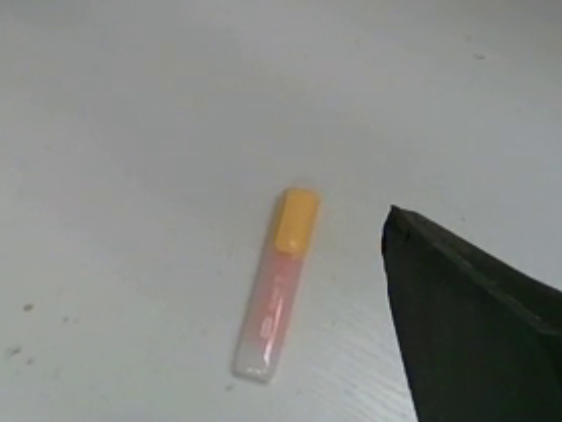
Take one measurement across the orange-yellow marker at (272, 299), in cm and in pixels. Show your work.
Actual size ≈ 11.6 cm
Endpoints: (251, 377), (303, 189)
Apparent size = √((303 − 251)² + (377 − 189)²) = 195 px
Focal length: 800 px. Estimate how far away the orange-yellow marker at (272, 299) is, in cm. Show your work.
Depth = focal length × actual size / apparent size = 800 × 11.6 / 195 = 47.6 cm
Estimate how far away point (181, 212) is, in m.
0.507
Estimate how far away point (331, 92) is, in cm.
54.4
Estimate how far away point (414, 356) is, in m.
0.131
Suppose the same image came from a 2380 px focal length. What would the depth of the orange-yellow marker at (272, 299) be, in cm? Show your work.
Depth = focal length × actual size / apparent size = 2380 × 11.6 / 195 = 141.6 cm
